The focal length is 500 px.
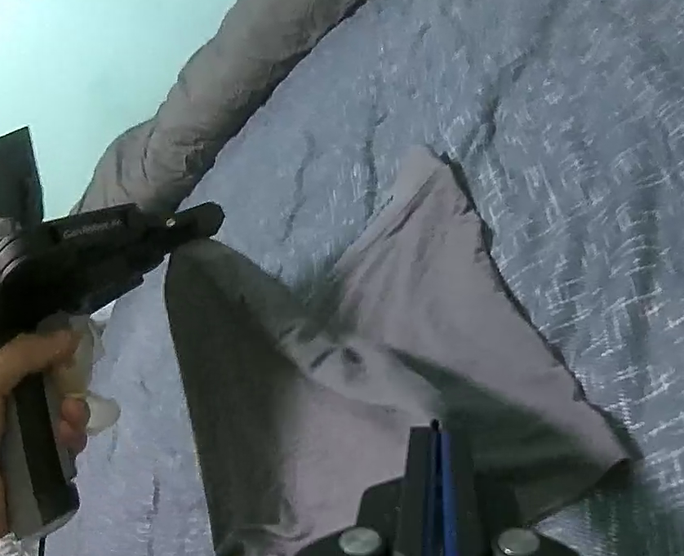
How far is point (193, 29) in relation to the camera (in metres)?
1.13

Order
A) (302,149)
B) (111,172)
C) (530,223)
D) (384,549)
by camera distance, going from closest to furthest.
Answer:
(384,549) → (530,223) → (302,149) → (111,172)

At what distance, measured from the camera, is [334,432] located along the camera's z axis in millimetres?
202

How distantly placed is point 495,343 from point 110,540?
52.5cm

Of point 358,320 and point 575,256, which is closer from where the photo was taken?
point 575,256

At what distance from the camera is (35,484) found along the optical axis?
0.18m

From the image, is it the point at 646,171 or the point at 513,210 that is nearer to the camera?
the point at 646,171

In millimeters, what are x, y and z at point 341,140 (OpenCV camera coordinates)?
(-3, -127, 452)

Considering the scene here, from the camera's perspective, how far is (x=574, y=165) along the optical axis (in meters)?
0.20

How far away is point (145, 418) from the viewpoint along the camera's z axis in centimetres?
53.8

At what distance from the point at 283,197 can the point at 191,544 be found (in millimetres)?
330

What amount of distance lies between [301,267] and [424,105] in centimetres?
14.9

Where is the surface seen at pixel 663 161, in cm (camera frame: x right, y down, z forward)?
(11.9, -4.7, 15.7)

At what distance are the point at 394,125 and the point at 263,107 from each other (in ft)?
2.00

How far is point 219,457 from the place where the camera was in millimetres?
234

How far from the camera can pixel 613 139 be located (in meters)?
0.18

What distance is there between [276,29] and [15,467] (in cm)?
83.2

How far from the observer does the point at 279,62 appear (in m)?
0.87

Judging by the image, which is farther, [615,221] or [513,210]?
[513,210]

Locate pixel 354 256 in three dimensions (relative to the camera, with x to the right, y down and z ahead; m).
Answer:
(0.007, -0.013, 0.301)

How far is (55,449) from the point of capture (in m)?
0.20

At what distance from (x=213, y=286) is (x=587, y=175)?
0.19m

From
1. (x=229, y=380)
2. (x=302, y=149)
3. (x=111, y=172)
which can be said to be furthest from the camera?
(x=111, y=172)
